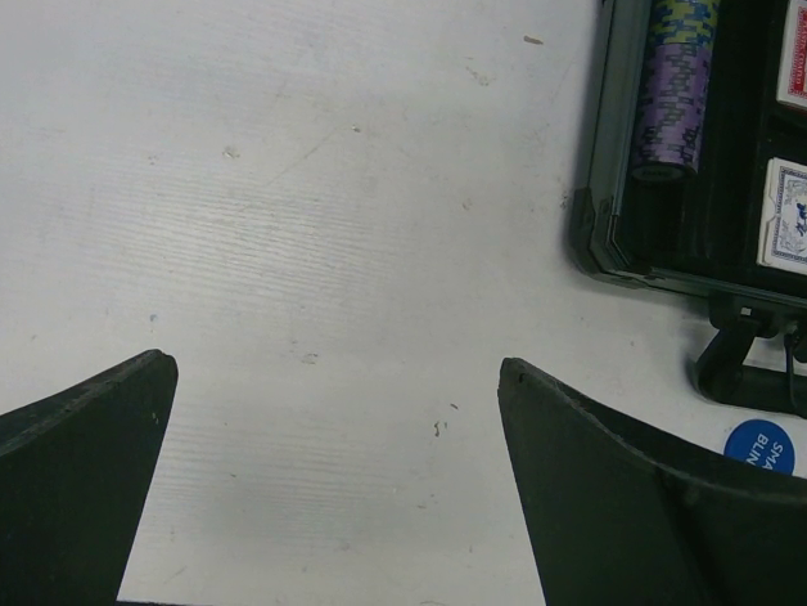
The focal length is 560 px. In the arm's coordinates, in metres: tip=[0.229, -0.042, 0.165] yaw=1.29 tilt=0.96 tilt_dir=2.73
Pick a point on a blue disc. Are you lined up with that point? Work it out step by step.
Blue disc: pixel (758, 444)
Where the gripper would land if lowered straight down: (293, 351)
Offset right in the picture ≈ 0.295 m
Offset up in the picture ≈ -0.059 m
Picture right, in the arm's axes = (cos(yaw), sin(yaw)) = (cos(1.29), sin(1.29)) = (0.277, 0.961)
Picture up, in the arm's axes = (-sin(yaw), cos(yaw)) = (-0.961, 0.277)
Move = offset right × picture right + offset up × picture up = 0.295 × (0.277, 0.961) + (-0.059) × (-0.961, 0.277) = (0.138, 0.267) m
Target = tip + move = (0.229, -0.042) + (0.138, 0.267) = (0.367, 0.225) m
Distance to move = √(0.138² + 0.267²) = 0.301 m
Lined up (within 0.02 m)? 0.301 ≥ 0.02, so no
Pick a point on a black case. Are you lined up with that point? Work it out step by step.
Black case: pixel (663, 238)
Where the gripper would land if lowered straight down: (293, 351)
Offset right in the picture ≈ 0.211 m
Offset up in the picture ≈ 0.066 m
Picture right, in the arm's axes = (cos(yaw), sin(yaw)) = (cos(1.29), sin(1.29)) = (0.277, 0.961)
Picture up, in the arm's axes = (-sin(yaw), cos(yaw)) = (-0.961, 0.277)
Move = offset right × picture right + offset up × picture up = 0.211 × (0.277, 0.961) + 0.066 × (-0.961, 0.277) = (-0.005, 0.221) m
Target = tip + move = (0.229, -0.042) + (-0.005, 0.221) = (0.224, 0.179) m
Distance to move = √((-0.005)² + 0.221²) = 0.221 m
Lined up (within 0.02 m)? 0.221 ≥ 0.02, so no
